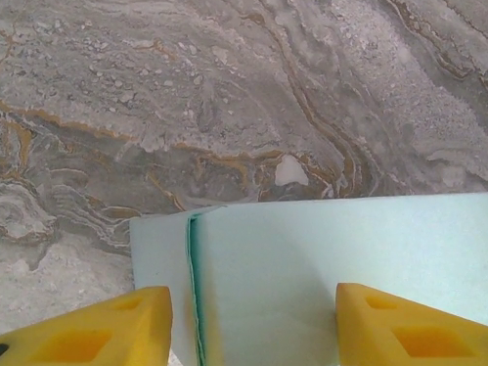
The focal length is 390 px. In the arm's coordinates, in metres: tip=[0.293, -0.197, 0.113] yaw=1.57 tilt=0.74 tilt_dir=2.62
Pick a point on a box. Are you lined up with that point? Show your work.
Box: pixel (367, 242)
Going straight down, the gripper lands at: (249, 308)
Offset right in the image ≈ 0.034 m
Offset up in the image ≈ 0.016 m
Image right, in the arm's axes = (cos(yaw), sin(yaw)) = (cos(1.57), sin(1.57)) = (0.001, 1.000)
Image up, in the arm's axes = (-sin(yaw), cos(yaw)) = (-1.000, 0.001)
Move = offset right × image right + offset up × image up = 0.034 × (0.001, 1.000) + 0.016 × (-1.000, 0.001) = (-0.016, 0.034) m
Target = tip + move = (0.293, -0.197) + (-0.016, 0.034) = (0.277, -0.163) m
Length of the move = √((-0.016)² + 0.034²) = 0.038 m
Lined up (within 0.02 m)? 0.038 ≥ 0.02, so no
